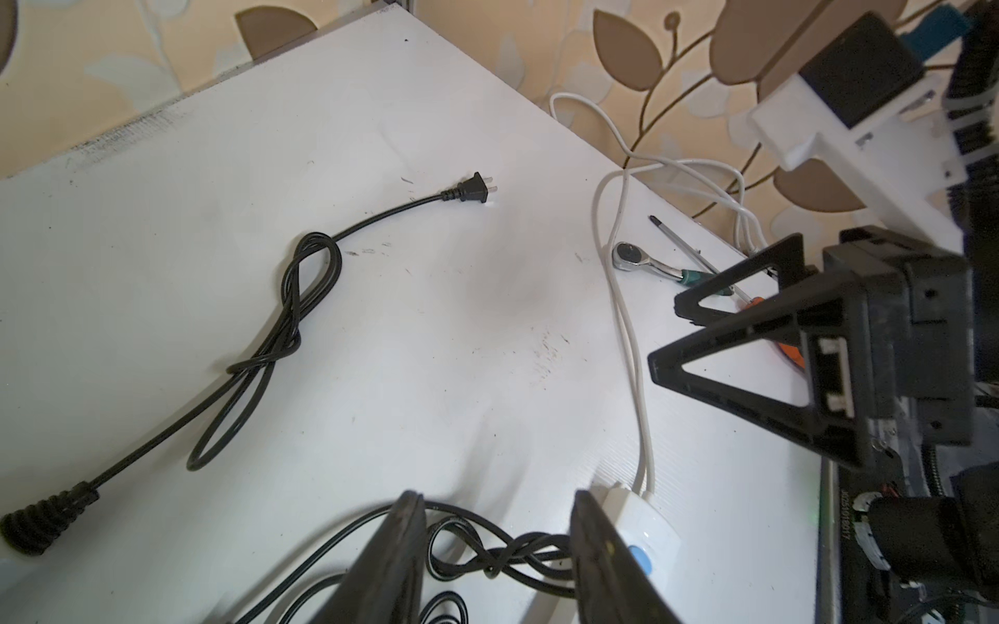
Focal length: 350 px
To point right at the black plug at pixel <470, 191>, I need to shift 2.8 cm to the left and 2.9 cm up.
The fingertips would come level with the black plug at pixel <470, 191> after a forward move of 30.4 cm.
